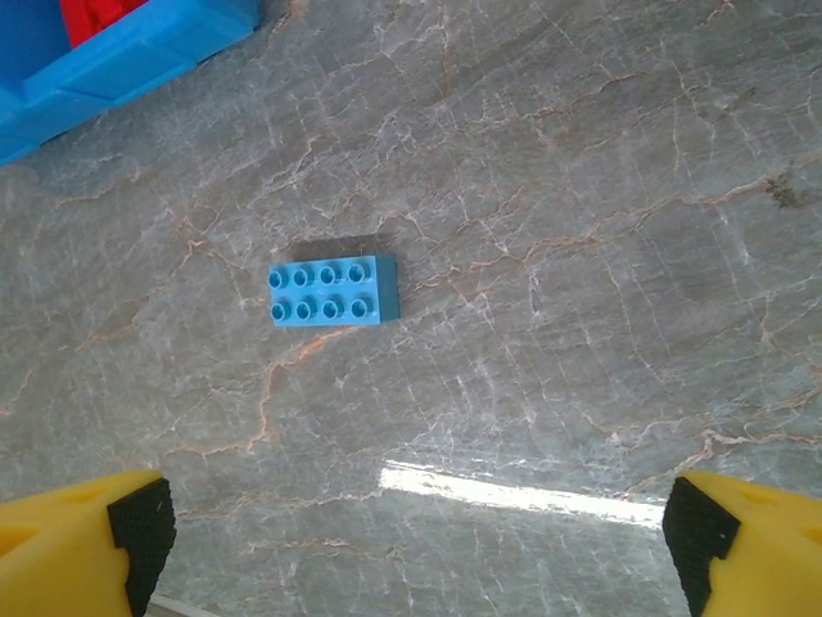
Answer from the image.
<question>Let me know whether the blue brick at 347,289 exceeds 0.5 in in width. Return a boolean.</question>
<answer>true</answer>
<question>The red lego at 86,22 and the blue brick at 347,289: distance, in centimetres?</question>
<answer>21.1 cm or so.</answer>
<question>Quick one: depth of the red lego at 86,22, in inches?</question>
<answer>Its depth is about 10.7 in.</answer>
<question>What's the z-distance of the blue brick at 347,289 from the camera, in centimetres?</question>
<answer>Around 23.6 cm.</answer>
